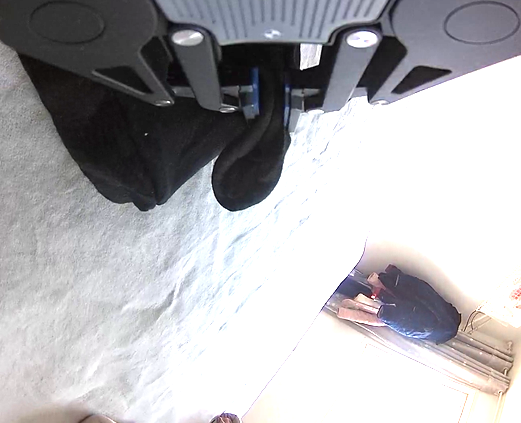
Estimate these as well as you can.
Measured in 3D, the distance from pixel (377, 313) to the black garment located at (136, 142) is 2.681 meters.
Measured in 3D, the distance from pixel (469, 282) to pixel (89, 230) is 2.889 meters.
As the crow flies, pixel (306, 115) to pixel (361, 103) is 0.269 meters.
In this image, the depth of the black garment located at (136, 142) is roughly 0.170 meters.
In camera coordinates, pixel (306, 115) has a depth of 0.404 meters.
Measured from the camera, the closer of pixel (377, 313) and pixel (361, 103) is pixel (361, 103).
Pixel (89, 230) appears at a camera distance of 0.187 meters.
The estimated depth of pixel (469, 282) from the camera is 2.166 meters.
